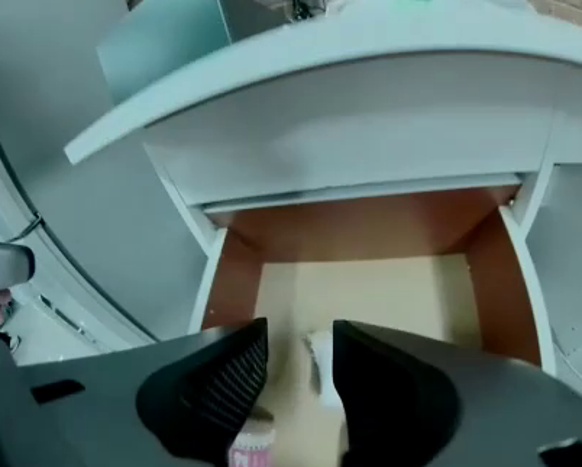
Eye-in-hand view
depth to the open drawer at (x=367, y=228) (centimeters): 22.8
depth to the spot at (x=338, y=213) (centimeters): 20.6
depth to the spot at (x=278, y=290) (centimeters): 31.7
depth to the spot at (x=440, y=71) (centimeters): 9.1
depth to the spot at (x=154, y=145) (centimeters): 16.7
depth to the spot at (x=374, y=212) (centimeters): 19.9
